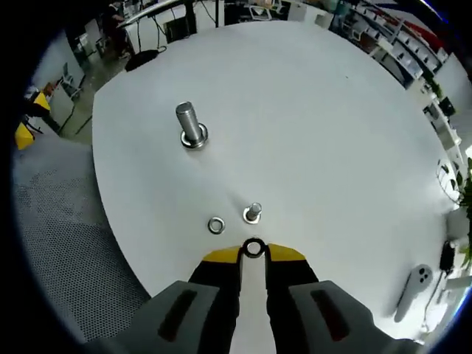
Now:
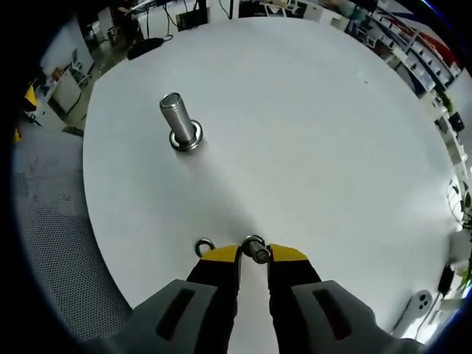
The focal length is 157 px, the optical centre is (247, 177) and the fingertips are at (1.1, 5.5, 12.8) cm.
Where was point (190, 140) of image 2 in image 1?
[198, 139]
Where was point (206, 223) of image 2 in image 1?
[215, 214]
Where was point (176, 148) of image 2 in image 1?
[186, 146]
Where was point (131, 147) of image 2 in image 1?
[143, 148]
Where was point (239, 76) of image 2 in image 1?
[233, 83]
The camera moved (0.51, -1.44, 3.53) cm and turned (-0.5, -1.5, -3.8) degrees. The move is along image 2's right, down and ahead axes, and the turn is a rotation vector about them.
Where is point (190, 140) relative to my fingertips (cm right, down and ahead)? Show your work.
Match in image 1: (198, 139)
Lens distortion: small
With the camera's turn undone = (198, 139) rotated by (0.5, 1.5, 3.8) degrees = (205, 135)
Shift in x = 205 − 190 = 15 px
Pixels from centre = 205 − 247 = -42 px
Depth = (focal length × move right − pixels from centre × move ahead) / shift = (157 × 0.51 − (-42) × 3.53) / 15 = (80.07 − (-148.26)) / 15 = 228.33 / 15 = 15.2 cm
Right of the camera ≈ -5.9 cm
Down from the camera ≈ -3.8 cm
Offset = (right, down, depth) − fingertips = (-5.9, -3.8, 15.2) − (1.1, 5.5, 12.8) = (-7.0, -9.3, 2.4) cm
Between the fingers? no
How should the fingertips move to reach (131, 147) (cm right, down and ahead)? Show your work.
Match in image 1: (143, 148)
Lens distortion: too large to triangulate
Depth by eye ≈ 15.5 cm
Right of the camera ≈ -14.6 cm
Down from the camera ≈ -3.8 cm
Offset = (right, down, depth) − fingertips = (-14.6, -3.8, 15.5) − (1.1, 5.5, 12.8) = (-15.7, -9.3, 2.7) cm
Between the fingers? no
